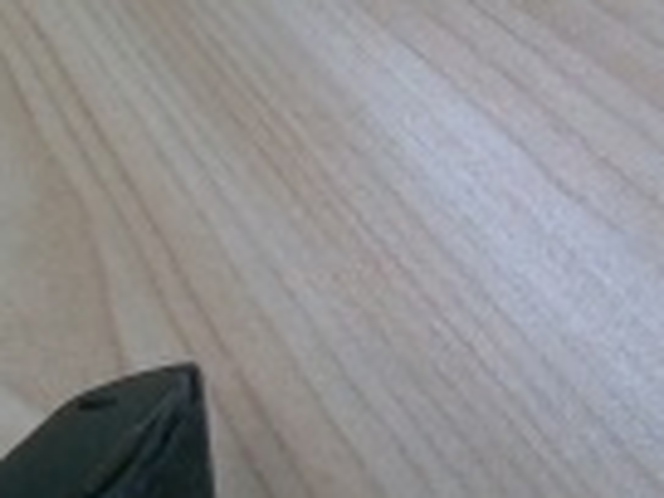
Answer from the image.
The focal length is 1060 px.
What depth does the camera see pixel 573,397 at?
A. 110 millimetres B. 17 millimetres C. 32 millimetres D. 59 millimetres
A. 110 millimetres
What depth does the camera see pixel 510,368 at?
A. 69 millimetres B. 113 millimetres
B. 113 millimetres
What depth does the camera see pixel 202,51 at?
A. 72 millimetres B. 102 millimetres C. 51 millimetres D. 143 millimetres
D. 143 millimetres
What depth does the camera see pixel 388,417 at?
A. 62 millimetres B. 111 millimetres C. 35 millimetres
B. 111 millimetres
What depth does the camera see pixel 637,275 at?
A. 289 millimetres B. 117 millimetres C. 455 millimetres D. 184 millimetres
B. 117 millimetres
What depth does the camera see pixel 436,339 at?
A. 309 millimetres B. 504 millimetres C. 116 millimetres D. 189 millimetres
C. 116 millimetres
